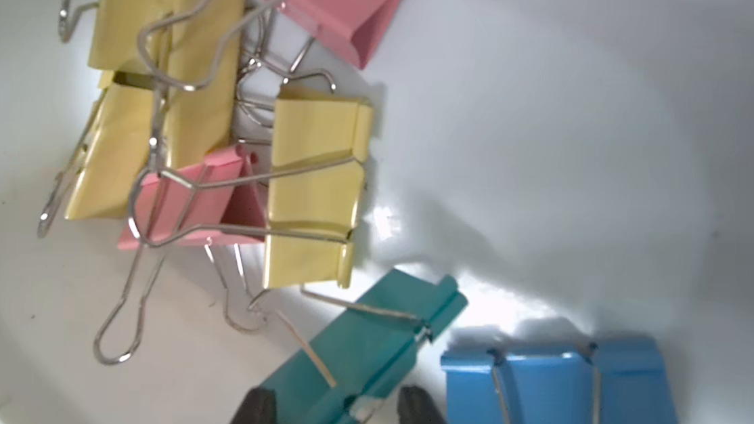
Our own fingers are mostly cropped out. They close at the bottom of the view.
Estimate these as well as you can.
how far ahead of the gripper tips is the blue clip seen at (563,410) along its axis 9 millimeters
Must the jaws be moved left so they line up with the blue clip seen at (563,410)? Yes or no? no
